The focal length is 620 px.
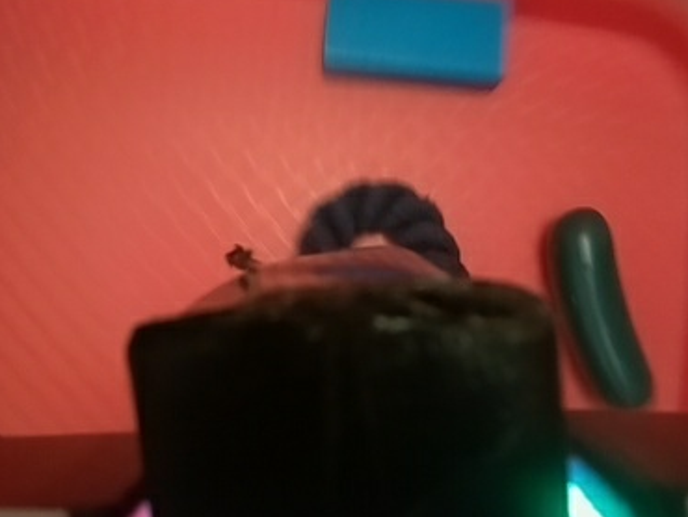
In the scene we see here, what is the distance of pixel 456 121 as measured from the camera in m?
0.241

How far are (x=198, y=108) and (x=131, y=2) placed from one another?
49mm

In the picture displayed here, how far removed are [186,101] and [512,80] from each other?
0.128 m

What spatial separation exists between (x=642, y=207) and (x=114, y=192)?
208 mm

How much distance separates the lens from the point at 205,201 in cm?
23.1

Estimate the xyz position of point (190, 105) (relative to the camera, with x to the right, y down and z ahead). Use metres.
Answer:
(-0.058, -0.058, 0.232)

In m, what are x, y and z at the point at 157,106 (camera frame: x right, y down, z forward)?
(-0.071, -0.057, 0.230)

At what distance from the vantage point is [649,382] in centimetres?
22.1

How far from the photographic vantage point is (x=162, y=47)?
0.231 meters

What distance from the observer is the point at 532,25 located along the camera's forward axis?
9.61 inches

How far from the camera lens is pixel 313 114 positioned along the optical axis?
236 millimetres

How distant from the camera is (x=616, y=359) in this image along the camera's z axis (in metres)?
0.215

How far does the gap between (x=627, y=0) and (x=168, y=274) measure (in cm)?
20.8

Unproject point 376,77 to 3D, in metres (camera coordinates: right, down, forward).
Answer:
(0.012, -0.070, 0.235)

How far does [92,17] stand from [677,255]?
0.250 metres

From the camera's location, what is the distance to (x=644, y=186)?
9.68 inches

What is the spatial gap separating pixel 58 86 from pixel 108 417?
4.91 inches

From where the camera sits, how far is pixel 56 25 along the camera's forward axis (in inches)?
8.95
